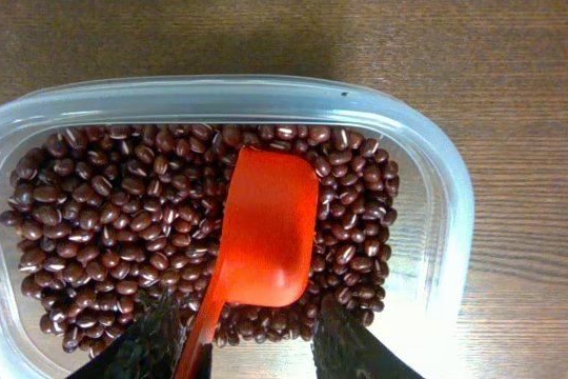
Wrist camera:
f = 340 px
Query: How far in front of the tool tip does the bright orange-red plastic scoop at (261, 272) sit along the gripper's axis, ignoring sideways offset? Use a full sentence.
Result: Depth-wise, along the approach, the bright orange-red plastic scoop at (261, 272) lies in front of the fingers by 0.009 metres.
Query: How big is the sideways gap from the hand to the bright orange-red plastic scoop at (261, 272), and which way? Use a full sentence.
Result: Relative to the jaws, the side-to-side position of the bright orange-red plastic scoop at (261, 272) is 0.003 metres to the right.
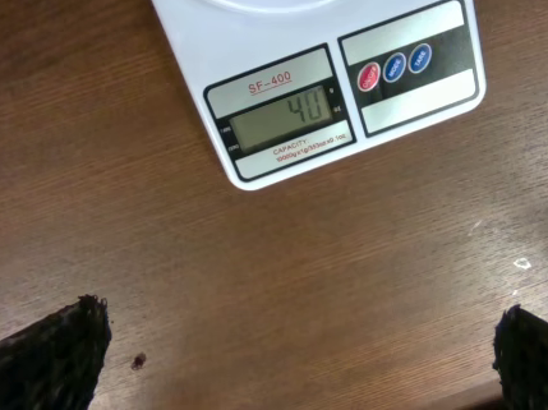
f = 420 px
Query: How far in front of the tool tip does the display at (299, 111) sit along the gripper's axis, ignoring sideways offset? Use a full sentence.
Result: Depth-wise, along the approach, the display at (299, 111) lies in front of the fingers by 0.144 metres.
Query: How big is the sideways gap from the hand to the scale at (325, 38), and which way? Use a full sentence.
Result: Relative to the jaws, the side-to-side position of the scale at (325, 38) is 0.008 metres to the right.
